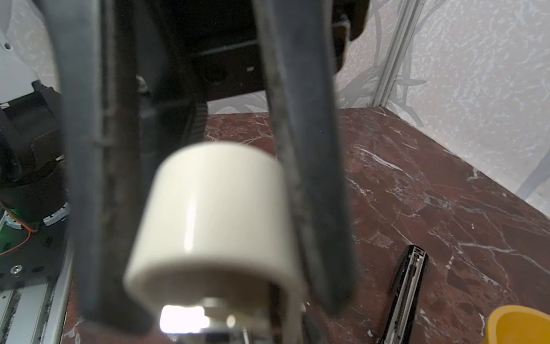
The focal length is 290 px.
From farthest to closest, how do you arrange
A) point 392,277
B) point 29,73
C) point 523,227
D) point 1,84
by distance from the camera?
point 523,227 > point 392,277 > point 29,73 > point 1,84

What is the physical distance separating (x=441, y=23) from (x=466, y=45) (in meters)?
0.083

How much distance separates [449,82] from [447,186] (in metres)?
0.274

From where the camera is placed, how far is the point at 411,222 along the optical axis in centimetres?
45.6

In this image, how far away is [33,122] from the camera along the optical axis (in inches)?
10.16

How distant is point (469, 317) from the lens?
0.346m

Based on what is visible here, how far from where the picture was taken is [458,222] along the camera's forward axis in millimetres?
474

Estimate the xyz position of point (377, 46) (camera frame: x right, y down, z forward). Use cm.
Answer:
(26.7, -31.3, 77.6)

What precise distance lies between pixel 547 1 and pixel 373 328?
0.594 meters

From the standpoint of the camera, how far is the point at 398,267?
384 millimetres

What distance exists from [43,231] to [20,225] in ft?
0.086

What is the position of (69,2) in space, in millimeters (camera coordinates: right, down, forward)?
(-31, -24, 39)

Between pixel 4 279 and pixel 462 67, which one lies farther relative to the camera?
pixel 462 67

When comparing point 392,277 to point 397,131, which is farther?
point 397,131

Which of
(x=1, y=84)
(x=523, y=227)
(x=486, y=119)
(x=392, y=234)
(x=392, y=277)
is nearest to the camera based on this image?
(x=1, y=84)

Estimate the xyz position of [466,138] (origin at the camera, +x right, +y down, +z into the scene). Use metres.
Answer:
(0.416, -0.071, 0.671)

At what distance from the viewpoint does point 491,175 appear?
62.2 cm

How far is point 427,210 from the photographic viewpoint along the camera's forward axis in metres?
0.485

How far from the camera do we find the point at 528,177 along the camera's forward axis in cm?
58.0

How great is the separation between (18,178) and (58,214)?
0.076 meters

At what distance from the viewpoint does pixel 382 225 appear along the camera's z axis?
1.446ft

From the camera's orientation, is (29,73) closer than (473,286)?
Yes

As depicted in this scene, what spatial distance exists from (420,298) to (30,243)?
1.472 ft
